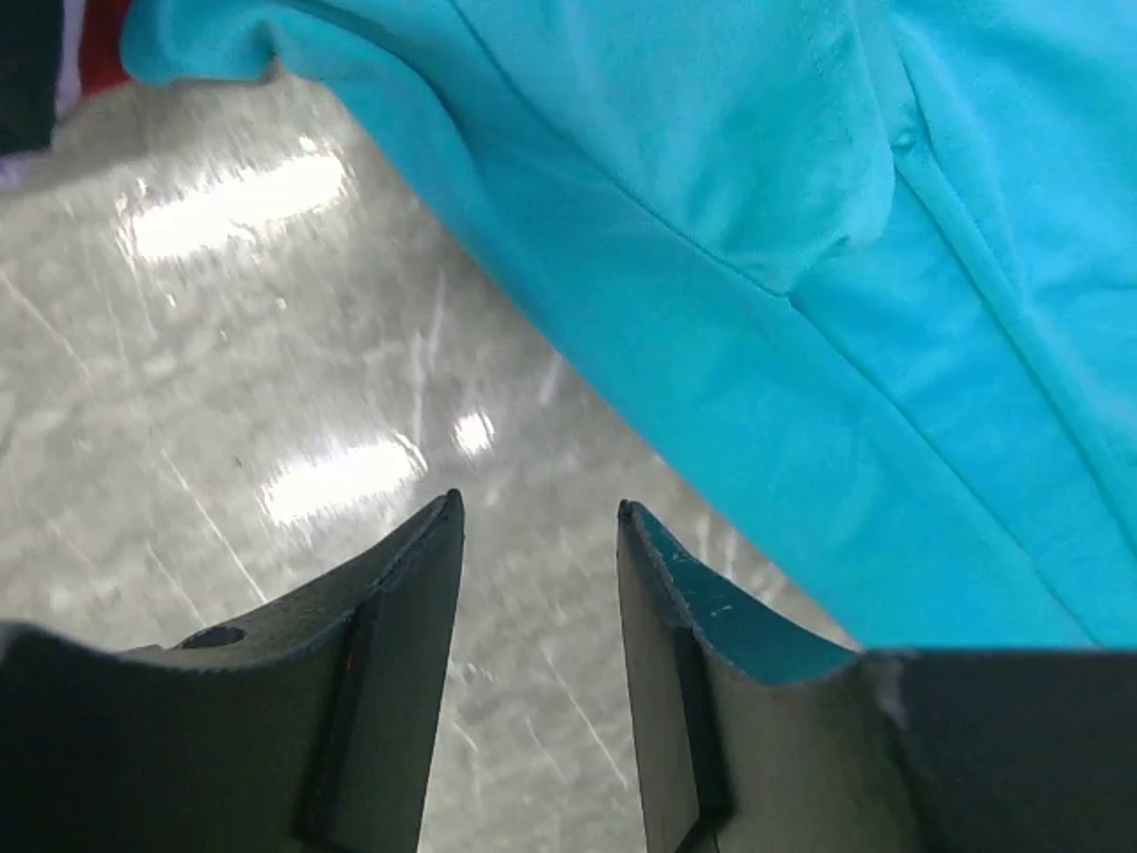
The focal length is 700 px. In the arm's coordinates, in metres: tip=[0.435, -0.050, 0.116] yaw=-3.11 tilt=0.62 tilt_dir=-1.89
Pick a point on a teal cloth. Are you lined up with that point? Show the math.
Teal cloth: pixel (823, 235)
Spot straight below the gripper: (483, 395)
Gap right in the picture ≈ 0.116 m
Gap up in the picture ≈ 0.054 m
Picture right, in the arm's axes = (cos(yaw), sin(yaw)) = (cos(-3.11), sin(-3.11)) = (-1.000, -0.032)
Picture up, in the arm's axes = (-sin(yaw), cos(yaw)) = (0.032, -1.000)
Move = gap right · picture right + gap up · picture up = 0.116 · (-1.000, -0.032) + 0.054 · (0.032, -1.000) = (-0.114, -0.058) m
Target = tip + move = (0.435, -0.050) + (-0.114, -0.058) = (0.321, -0.108) m
Distance to move = √((-0.114)² + (-0.058)²) = 0.128 m
Lined up (within 0.02 m)? 0.128 ≥ 0.02, so no
